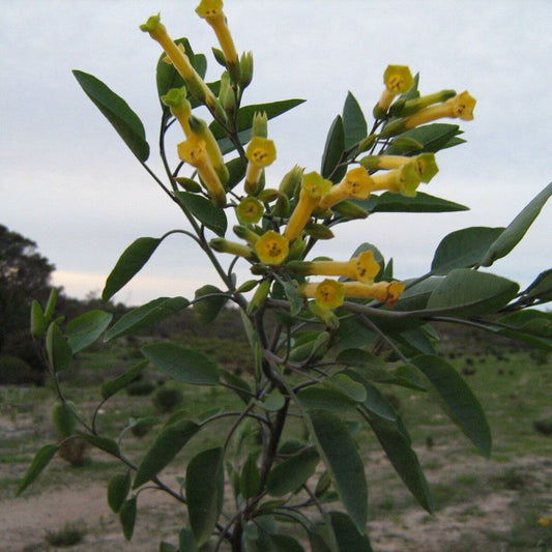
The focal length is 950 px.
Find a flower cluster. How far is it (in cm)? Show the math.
Location: (302, 190)
Edges: (144, 28), (402, 283)
Size in pixels = sqrt((402 - 144)^2 + (283 - 28)^2) = 363 px
Real size ≈ 11.7 cm
Depth = focal length * real size / size in pixels = 950 * 11.7 / 363 = 30.6 cm
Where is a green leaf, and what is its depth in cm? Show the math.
Location: (342, 464)
Edges: (321, 410), (365, 531)
Size in pixels = sqrt((365 - 321)^2 + (531 - 410)^2) = 129 px
Real size ≈ 4.0 cm
Depth = focal length * real size / size in pixels = 950 * 4.0 / 129 = 29.5 cm
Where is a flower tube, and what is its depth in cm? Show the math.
Location: (203, 168)
Edges: (186, 140), (224, 205)
Size in pixels = sqrt((224 - 186)^2 + (205 - 140)^2) = 75 px
Real size ≈ 2.4 cm
Depth = focal length * real size / size in pixels = 950 * 2.4 / 75 = 30.4 cm
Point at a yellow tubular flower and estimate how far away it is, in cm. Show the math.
Location: (181, 63)
Edges: (148, 19), (223, 118)
Size in pixels = sqrt((223 - 148)^2 + (118 - 19)^2) = 124 px
Real size ≈ 4.3 cm
Depth = focal length * real size / size in pixels = 950 * 4.3 / 124 = 32.9 cm
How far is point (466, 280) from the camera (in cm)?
28.6
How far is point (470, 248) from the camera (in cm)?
34.3
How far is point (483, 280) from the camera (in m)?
0.282
